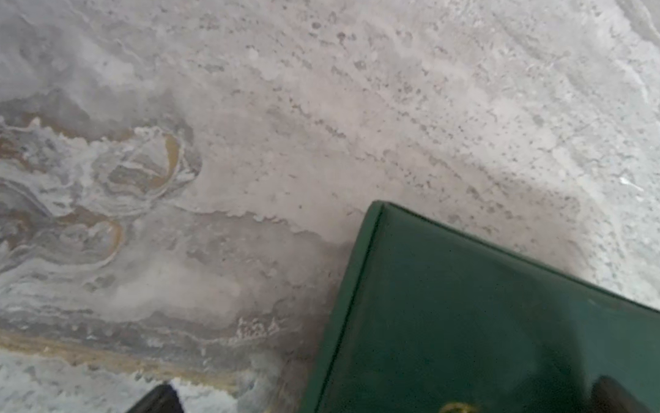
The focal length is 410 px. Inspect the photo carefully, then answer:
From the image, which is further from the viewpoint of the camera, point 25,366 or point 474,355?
point 25,366

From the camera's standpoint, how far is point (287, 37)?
0.124m

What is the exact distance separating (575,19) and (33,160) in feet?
0.559

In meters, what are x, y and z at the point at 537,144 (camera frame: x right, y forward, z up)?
(0.069, 0.128, 0.019)

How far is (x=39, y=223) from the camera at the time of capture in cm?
12.5

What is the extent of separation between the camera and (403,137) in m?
0.126

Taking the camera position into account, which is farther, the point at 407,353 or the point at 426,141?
the point at 426,141

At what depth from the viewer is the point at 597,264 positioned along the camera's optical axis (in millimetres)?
130

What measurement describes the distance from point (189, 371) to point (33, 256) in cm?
5.1

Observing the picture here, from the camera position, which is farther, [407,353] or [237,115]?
[237,115]

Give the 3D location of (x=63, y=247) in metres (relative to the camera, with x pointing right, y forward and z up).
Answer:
(-0.072, 0.125, -0.010)

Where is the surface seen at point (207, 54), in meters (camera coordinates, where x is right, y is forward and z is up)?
(-0.035, 0.124, 0.042)

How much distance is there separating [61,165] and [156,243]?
0.032 metres

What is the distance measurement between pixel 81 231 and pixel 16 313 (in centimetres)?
2.5

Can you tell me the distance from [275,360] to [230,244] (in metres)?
0.034

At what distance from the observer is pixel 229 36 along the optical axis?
4.86 inches

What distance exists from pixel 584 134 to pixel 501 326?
0.251 ft

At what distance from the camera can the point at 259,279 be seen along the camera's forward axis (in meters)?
0.127

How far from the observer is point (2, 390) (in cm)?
12.7

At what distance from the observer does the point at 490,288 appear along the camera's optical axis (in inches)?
3.60

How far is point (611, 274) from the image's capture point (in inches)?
5.14
